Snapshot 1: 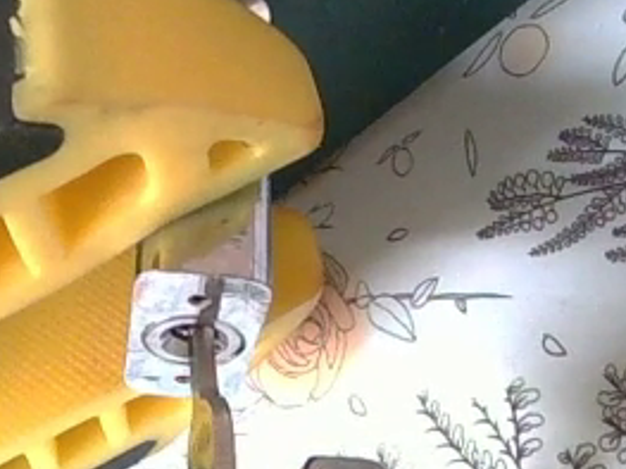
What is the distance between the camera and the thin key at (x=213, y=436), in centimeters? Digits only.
10.4

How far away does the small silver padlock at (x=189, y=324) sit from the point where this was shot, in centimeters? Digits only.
10.8

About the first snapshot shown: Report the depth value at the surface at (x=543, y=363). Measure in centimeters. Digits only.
14.0

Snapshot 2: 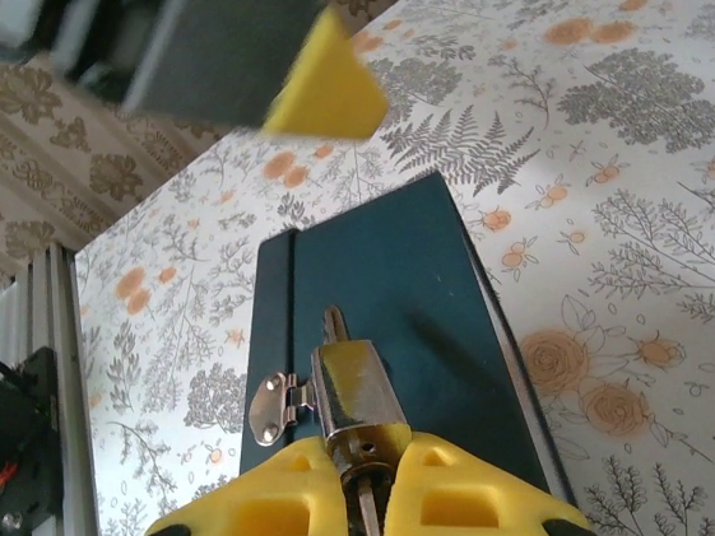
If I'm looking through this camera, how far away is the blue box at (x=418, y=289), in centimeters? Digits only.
16.3

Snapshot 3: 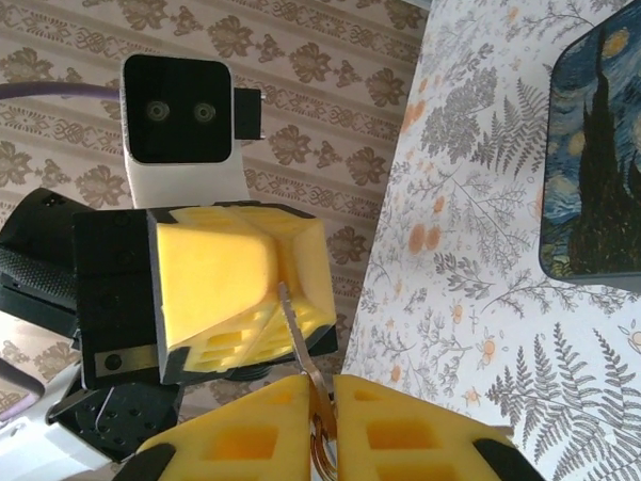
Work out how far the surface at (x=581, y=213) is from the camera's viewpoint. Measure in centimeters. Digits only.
19.1

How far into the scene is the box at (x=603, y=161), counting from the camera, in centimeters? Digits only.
18.5

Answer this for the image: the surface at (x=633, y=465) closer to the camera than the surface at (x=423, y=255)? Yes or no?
Yes.

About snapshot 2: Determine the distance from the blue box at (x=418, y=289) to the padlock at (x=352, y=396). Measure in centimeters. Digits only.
7.1

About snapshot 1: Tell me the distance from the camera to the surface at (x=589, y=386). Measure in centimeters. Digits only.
13.5

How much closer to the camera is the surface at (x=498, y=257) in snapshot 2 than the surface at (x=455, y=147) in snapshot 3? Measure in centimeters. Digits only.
13.3

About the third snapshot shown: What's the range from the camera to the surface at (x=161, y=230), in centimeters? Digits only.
10.7

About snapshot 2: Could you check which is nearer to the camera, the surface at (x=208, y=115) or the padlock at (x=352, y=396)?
padlock at (x=352, y=396)

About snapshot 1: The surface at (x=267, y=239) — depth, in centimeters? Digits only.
10.5

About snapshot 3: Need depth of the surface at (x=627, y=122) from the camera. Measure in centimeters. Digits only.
17.8

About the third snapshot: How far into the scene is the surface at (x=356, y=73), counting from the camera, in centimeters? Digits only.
71.1

